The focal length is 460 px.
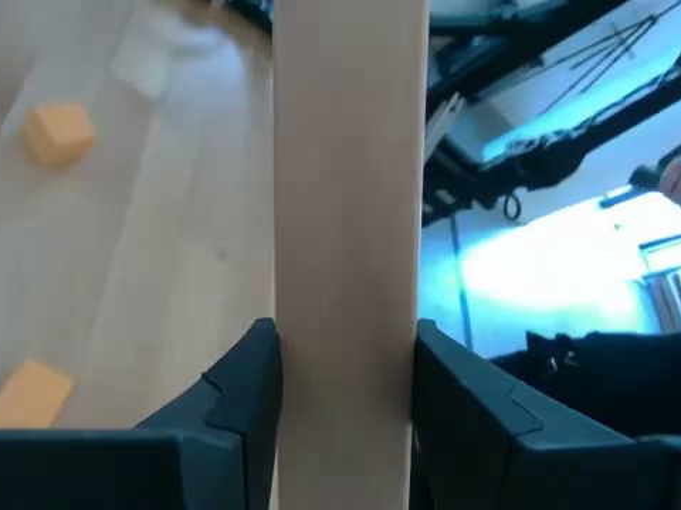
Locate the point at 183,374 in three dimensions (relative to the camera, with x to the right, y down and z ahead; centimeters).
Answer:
(-11.8, 9.0, 33.5)

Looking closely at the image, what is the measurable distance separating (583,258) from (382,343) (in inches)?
143.35

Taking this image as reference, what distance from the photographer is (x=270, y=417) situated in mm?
75

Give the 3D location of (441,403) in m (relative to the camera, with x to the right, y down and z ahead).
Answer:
(0.017, 0.025, 0.079)

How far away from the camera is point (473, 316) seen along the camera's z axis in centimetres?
249.3

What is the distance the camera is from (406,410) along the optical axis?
0.10 meters

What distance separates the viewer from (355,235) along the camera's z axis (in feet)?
0.34

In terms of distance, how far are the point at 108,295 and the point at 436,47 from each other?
1.851 feet

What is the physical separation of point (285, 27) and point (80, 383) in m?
0.27

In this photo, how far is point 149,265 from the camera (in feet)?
1.13

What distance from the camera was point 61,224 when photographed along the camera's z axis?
0.30 metres

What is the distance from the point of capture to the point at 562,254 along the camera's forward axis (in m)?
3.21

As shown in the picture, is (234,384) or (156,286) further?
(156,286)

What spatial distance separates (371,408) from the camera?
0.345ft

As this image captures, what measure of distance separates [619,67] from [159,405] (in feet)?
12.98

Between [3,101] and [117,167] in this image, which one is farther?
[117,167]

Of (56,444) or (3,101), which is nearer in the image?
(56,444)

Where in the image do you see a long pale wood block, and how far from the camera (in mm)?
(346, 186), 101 mm
